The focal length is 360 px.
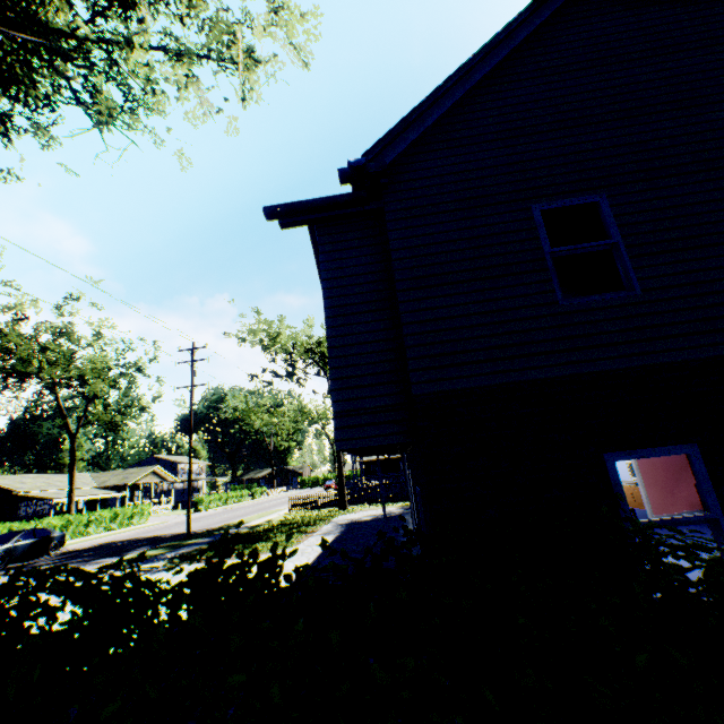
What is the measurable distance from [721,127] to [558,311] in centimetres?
387

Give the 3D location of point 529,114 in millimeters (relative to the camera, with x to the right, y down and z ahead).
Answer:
(2641, -3886, 5691)

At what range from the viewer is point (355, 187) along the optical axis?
545cm

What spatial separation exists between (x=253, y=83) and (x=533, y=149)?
10794 mm

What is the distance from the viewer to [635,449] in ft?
13.8

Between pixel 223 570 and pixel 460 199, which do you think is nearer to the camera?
pixel 223 570

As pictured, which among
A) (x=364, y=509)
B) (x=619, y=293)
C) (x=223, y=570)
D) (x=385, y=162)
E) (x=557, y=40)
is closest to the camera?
(x=223, y=570)

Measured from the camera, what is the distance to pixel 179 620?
84.3 inches

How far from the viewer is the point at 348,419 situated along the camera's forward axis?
17.0 ft

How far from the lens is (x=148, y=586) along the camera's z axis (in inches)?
80.7

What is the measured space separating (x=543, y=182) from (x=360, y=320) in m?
3.37

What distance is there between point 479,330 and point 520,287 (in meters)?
0.85

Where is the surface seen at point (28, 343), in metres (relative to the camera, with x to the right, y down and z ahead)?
(-30.20, -1.69, 32.81)

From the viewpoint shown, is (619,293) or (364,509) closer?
(619,293)

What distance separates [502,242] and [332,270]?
2605 mm

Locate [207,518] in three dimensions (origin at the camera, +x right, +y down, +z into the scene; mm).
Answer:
(-14503, 14716, 34000)

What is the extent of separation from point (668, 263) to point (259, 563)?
5.92 m

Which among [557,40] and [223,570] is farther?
[557,40]

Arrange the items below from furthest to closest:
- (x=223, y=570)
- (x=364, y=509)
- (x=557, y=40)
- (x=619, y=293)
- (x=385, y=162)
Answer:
(x=364, y=509)
(x=557, y=40)
(x=385, y=162)
(x=619, y=293)
(x=223, y=570)

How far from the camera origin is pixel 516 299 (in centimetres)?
487

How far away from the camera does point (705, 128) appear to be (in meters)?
5.30

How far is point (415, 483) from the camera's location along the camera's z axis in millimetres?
7836

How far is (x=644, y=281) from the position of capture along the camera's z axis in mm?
4762
